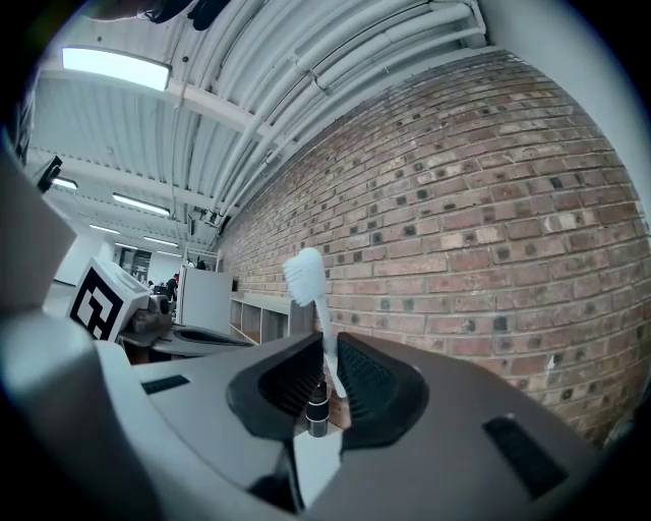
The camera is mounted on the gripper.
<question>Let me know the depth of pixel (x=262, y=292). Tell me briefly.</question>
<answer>About 107.0cm.</answer>
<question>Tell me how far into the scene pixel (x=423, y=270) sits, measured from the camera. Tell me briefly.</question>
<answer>41.5cm, roughly.</answer>
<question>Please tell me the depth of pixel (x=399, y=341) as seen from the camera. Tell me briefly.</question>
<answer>Around 41.9cm.</answer>
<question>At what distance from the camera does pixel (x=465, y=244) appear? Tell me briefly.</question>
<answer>Maybe 34.4cm.</answer>
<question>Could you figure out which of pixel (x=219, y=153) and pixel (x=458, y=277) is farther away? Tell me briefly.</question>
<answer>Farther: pixel (x=219, y=153)</answer>
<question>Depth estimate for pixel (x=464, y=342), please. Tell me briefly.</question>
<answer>It's roughly 30.0cm from the lens.</answer>
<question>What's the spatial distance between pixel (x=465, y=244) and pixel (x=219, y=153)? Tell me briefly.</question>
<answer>Best guess: 234.1cm.</answer>
